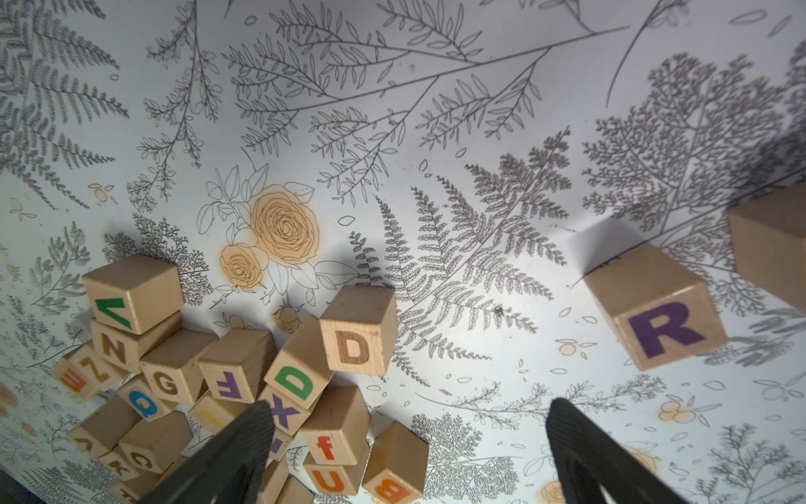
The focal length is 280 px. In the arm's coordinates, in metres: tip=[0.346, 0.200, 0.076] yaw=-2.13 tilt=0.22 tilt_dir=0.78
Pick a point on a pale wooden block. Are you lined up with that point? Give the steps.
Pale wooden block: at (359, 317)
Where the gripper would land: (433, 306)
Error right in the image ≈ -0.030 m
Error up in the image ≈ 0.007 m (measured in the arm's xy plane; from this camera angle, the point appears below the landing spot)
Image right, in the arm's axes = (cos(yaw), sin(yaw)) = (cos(-2.13), sin(-2.13)) = (-0.531, -0.848)
Image up, in the arm's axes = (-sin(yaw), cos(yaw)) = (0.848, -0.531)
Move = error right × image right + error up × image up = -0.030 × (-0.531, -0.848) + 0.007 × (0.848, -0.531) = (0.022, 0.022) m
Goal = tip + move = (0.346, 0.200) + (0.022, 0.022) = (0.368, 0.222) m
Length of the move = √(0.022² + 0.022²) = 0.031 m
Lined up (within 0.02 m)? 0.031 ≥ 0.02, so no
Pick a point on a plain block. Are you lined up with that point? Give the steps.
Plain block: at (236, 361)
Where the gripper would land: (433, 306)
Error right in the image ≈ -0.106 m
Error up in the image ≈ -0.031 m
Image right, in the arm's axes = (cos(yaw), sin(yaw)) = (cos(-2.13), sin(-2.13)) = (-0.531, -0.848)
Image up, in the arm's axes = (-sin(yaw), cos(yaw)) = (0.848, -0.531)
Move = error right × image right + error up × image up = -0.106 × (-0.531, -0.848) + (-0.031) × (0.848, -0.531) = (0.030, 0.106) m
Goal = tip + move = (0.346, 0.200) + (0.030, 0.106) = (0.376, 0.306) m
Length of the move = √(0.030² + 0.106²) = 0.110 m
Lined up (within 0.02 m)? 0.110 ≥ 0.02, so no
